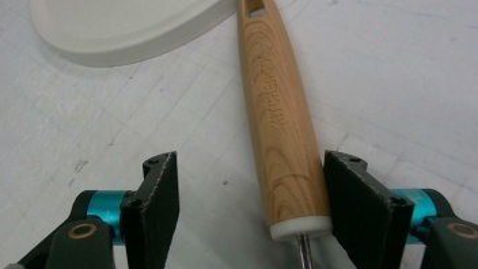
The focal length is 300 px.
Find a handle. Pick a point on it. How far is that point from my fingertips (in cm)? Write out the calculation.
Where the fingertips would meet: pixel (243, 180), depth ≈ 11.2 cm
Handle: pixel (287, 155), depth ≈ 10.3 cm
Forward = object depth − fingertip depth = 10.3 − 11.2 = -0.9 cm
Right of the fingertips ≈ 1.5 cm
Down from the fingertips ≈ -0.9 cm
Straight-line distance = √(forward² + right² + down²) = √((-0.9)² + 1.5² + (-0.9)²) = 2.0 cm
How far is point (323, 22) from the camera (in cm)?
13.3
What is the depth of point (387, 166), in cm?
10.2
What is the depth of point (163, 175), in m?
0.083
